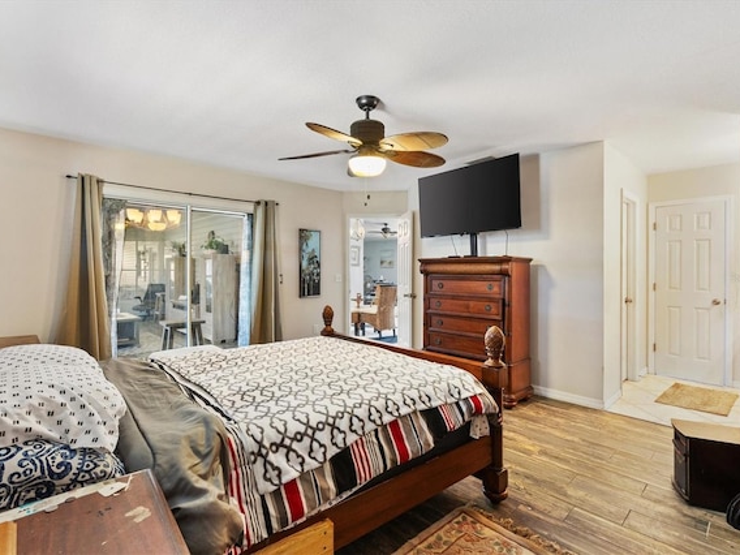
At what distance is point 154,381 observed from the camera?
73.4 inches

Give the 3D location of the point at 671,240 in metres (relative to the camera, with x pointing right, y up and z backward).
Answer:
(3.50, 0.43, -4.62)

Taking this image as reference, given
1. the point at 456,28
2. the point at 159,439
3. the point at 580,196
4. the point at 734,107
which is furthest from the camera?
the point at 580,196

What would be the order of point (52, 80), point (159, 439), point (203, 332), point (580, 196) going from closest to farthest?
point (159, 439), point (52, 80), point (580, 196), point (203, 332)

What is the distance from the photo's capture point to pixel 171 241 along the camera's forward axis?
4.30 meters

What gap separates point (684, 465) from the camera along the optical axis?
7.24 ft

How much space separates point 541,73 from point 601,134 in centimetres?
141

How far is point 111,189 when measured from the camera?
3779 mm

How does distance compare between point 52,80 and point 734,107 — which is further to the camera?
point 734,107

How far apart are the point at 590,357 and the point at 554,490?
1768mm

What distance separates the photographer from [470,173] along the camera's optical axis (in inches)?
162

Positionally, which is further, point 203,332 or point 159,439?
point 203,332

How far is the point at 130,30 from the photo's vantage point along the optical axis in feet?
6.34

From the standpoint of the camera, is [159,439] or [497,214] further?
[497,214]

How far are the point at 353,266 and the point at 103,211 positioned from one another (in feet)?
17.7

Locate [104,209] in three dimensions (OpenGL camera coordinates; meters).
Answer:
(-2.66, 0.68, -3.81)

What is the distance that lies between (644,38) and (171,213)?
14.1 feet

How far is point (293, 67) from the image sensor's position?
2.30m

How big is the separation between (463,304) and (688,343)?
2.77m

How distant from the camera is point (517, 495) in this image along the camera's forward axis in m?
2.23

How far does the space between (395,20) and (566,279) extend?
2.93 meters

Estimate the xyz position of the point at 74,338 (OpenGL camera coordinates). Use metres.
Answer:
(-2.66, -0.55, -3.42)

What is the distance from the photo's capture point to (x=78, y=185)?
3519 millimetres
